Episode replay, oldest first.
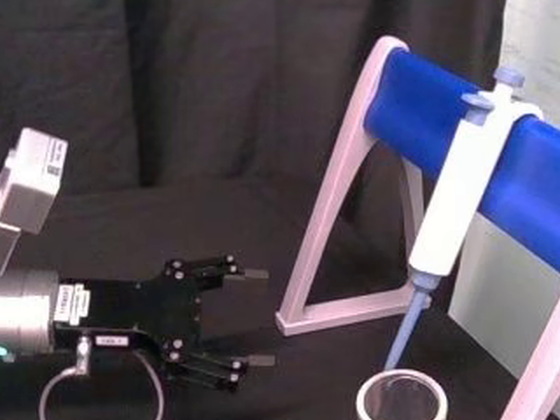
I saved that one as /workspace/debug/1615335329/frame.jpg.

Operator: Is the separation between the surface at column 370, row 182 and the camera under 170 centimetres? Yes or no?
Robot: yes
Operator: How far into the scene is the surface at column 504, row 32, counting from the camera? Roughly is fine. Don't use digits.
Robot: ninety-seven centimetres
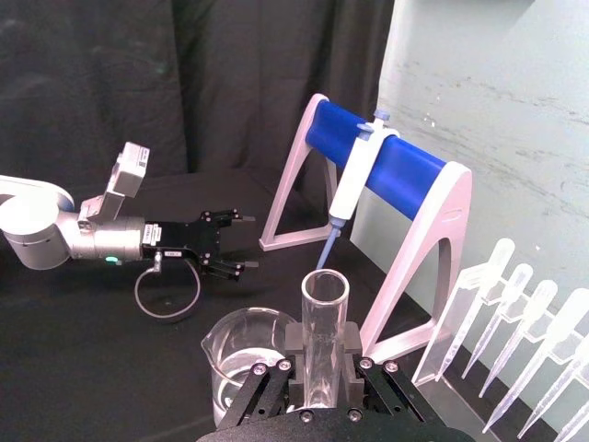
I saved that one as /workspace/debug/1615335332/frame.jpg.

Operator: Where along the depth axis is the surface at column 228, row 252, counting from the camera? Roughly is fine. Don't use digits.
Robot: sixty-four centimetres
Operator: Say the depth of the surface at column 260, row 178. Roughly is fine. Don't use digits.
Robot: ninety-one centimetres
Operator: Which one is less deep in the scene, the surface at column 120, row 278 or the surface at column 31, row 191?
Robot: the surface at column 31, row 191
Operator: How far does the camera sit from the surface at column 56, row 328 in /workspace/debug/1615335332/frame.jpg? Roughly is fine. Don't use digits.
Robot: forty-seven centimetres
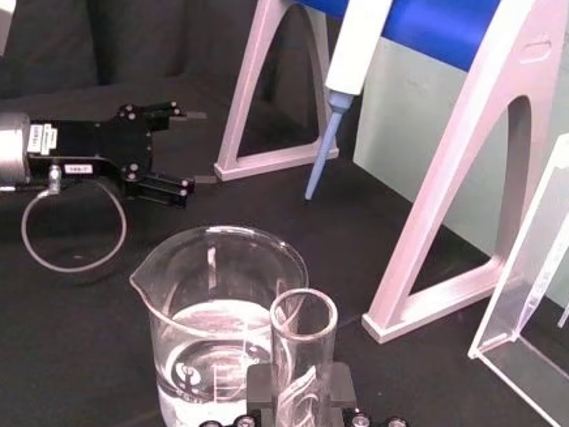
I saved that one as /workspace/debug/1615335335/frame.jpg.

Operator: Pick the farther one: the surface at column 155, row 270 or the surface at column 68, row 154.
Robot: the surface at column 68, row 154
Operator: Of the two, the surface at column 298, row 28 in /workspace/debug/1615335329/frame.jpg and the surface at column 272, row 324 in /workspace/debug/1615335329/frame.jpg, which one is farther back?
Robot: the surface at column 298, row 28 in /workspace/debug/1615335329/frame.jpg
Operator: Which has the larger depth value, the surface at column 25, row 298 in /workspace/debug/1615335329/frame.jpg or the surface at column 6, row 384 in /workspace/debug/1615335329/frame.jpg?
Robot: the surface at column 6, row 384 in /workspace/debug/1615335329/frame.jpg
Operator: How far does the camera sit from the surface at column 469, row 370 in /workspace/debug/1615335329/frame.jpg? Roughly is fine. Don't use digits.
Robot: sixty-two centimetres
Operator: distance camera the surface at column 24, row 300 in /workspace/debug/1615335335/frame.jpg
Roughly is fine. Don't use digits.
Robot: forty-two centimetres
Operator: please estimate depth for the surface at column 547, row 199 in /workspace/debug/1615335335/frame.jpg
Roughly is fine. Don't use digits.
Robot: thirty-two centimetres
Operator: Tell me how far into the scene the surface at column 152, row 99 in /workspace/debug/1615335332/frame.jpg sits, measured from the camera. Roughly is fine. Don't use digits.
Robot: seventy-six centimetres
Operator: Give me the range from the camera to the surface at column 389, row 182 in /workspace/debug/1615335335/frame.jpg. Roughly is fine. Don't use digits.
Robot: one hundred five centimetres
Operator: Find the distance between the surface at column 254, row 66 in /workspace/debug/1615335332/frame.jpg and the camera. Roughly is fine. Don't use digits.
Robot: eighty-two centimetres
